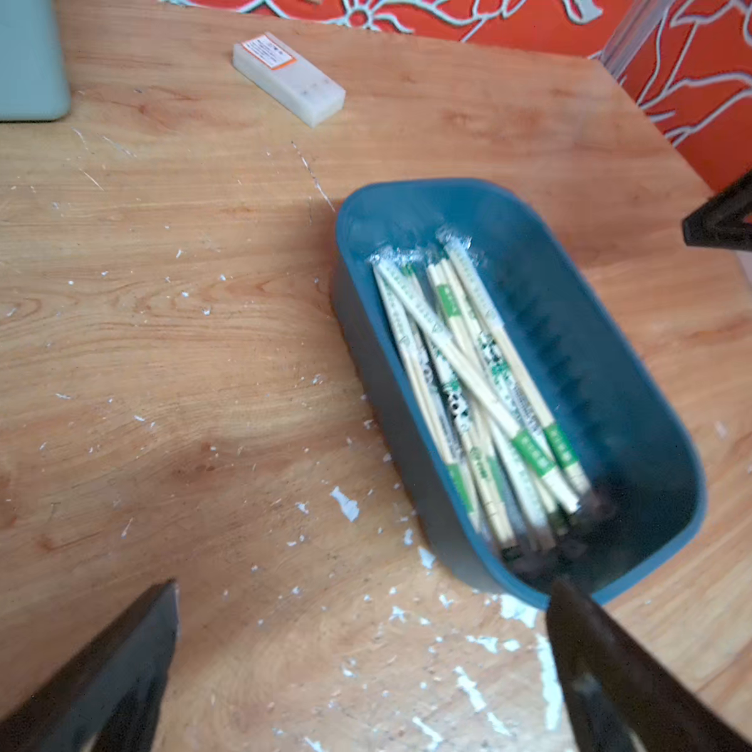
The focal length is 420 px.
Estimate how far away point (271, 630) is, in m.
0.201
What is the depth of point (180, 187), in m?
0.310
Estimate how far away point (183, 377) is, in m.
0.245
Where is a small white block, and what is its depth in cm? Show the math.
Pixel: (270, 64)
Edge pixels: (242, 42), (334, 113)
Size in pixels = sqrt((334 - 242)^2 + (113 - 42)^2) = 116 px
True size ≈ 10.4 cm
Distance = focal length * true size / size in pixels = 420 * 10.4 / 116 = 37.7 cm
